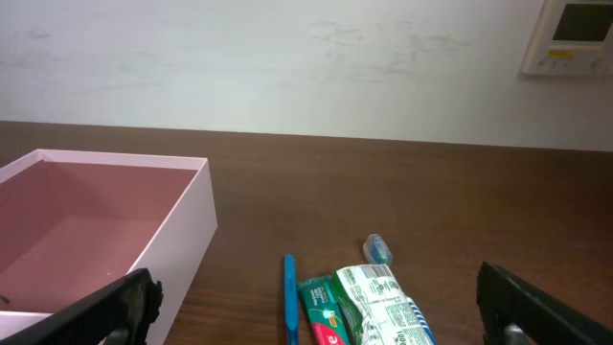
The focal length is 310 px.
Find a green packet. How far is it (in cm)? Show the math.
Position in the image: (318, 300)
Opposite edges: (309, 317), (338, 309)
Apparent size = √((338 - 309)² + (317 - 309)²) = 30 px
Actual size ≈ 2.6 cm
Distance = focal length × actual size / apparent size = 310 × 2.6 / 30 = 26.9 cm
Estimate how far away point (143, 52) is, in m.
0.57
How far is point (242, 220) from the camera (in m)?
0.39
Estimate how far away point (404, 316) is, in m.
0.24
